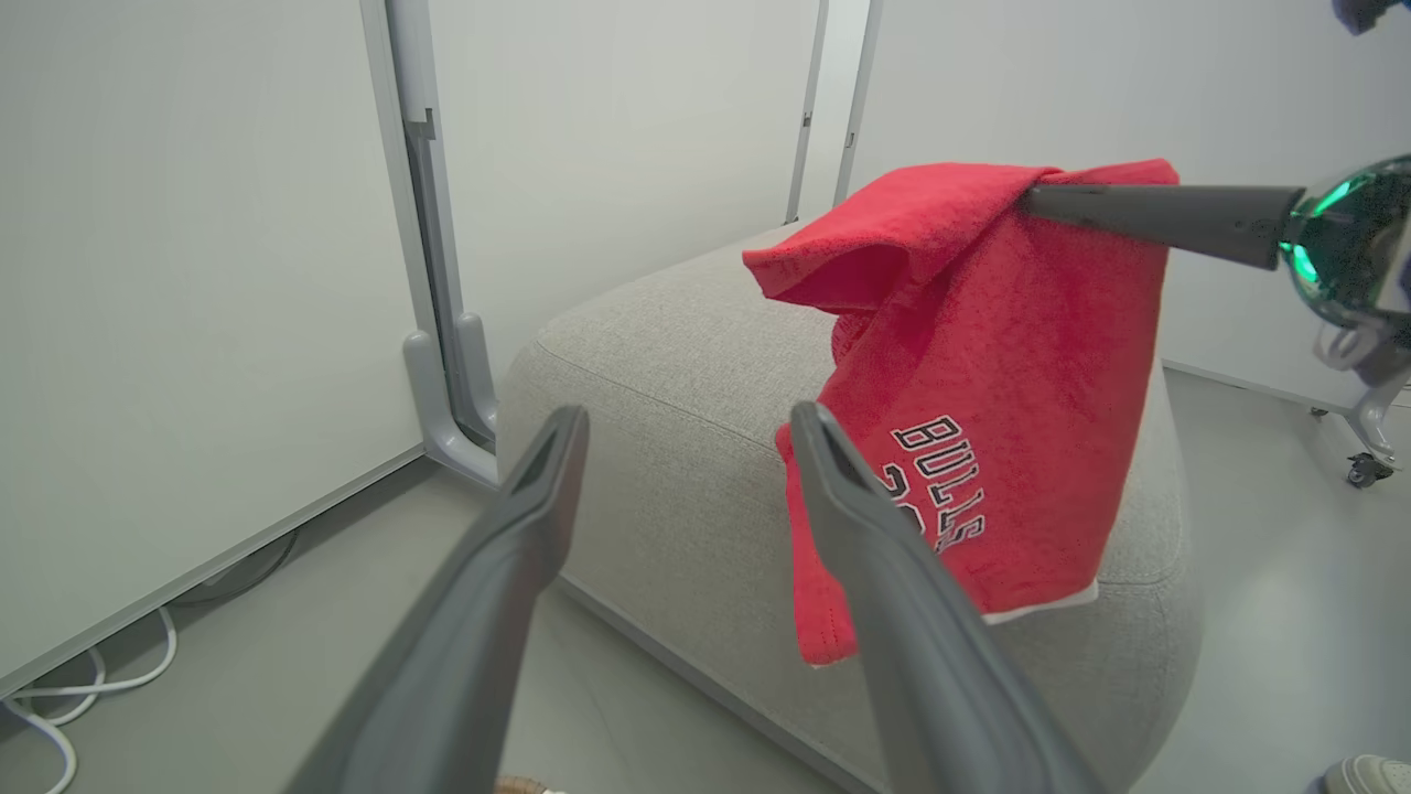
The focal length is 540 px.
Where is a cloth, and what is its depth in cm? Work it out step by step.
Position in the image: (992, 301)
Endpoints: (931, 166), (1117, 507)
Size in pixels = √((1117 - 931)² + (507 - 166)²) = 388 px
Real size ≈ 16.1 cm
Distance from the camera = focal length × real size / size in pixels = 540 × 16.1 / 388 = 22.4 cm
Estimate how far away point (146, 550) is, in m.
0.49
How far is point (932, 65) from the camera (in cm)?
120.5
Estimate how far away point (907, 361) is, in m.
0.24
